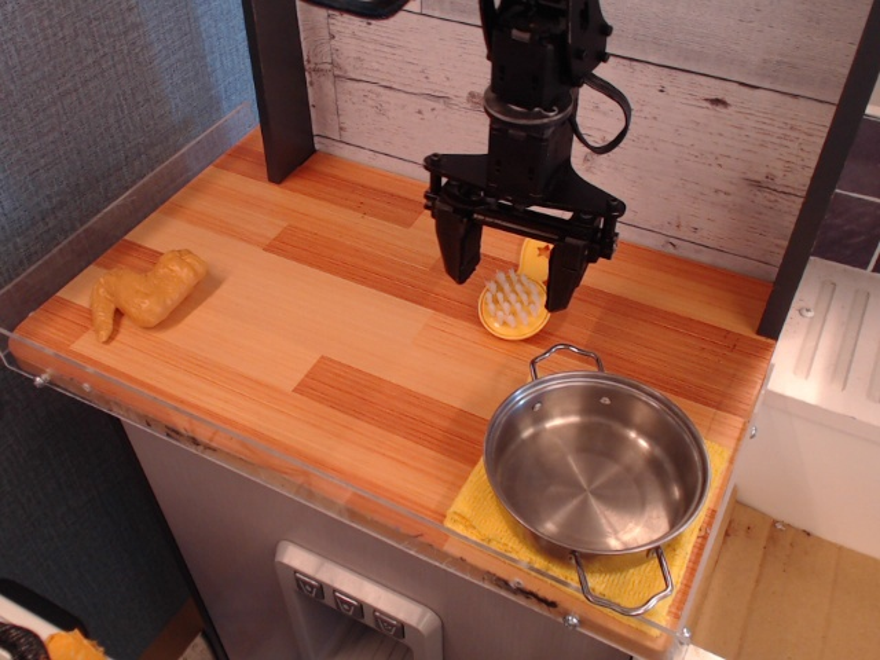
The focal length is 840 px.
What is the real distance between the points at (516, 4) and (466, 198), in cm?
9.7
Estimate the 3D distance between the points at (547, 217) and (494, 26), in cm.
10.1
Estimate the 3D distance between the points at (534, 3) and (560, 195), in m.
0.087
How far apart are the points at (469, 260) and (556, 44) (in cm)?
14.0
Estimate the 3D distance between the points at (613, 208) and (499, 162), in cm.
5.7
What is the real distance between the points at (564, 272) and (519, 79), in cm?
9.9
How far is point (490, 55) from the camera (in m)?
0.370
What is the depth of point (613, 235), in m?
0.404
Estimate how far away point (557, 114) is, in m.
0.363
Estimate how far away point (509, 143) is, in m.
0.380
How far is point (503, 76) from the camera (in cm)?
36.0
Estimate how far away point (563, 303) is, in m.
0.425
